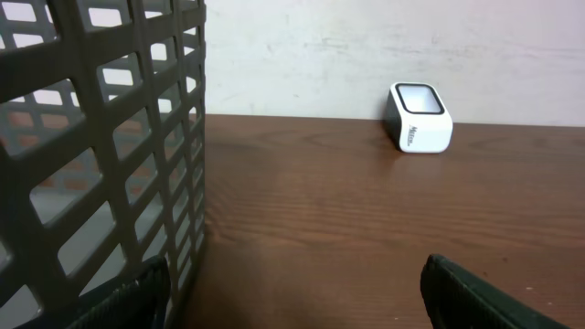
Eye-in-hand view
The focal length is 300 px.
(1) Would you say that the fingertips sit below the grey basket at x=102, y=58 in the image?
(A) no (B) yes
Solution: (B) yes
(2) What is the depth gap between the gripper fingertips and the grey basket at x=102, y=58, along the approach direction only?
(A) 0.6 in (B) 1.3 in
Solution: (B) 1.3 in
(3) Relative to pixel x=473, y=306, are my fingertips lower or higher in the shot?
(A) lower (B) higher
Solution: (B) higher
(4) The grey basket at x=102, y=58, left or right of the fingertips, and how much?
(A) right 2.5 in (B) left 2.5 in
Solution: (B) left 2.5 in
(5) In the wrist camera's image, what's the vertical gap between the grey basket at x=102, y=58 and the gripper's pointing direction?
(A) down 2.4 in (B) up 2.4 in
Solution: (B) up 2.4 in
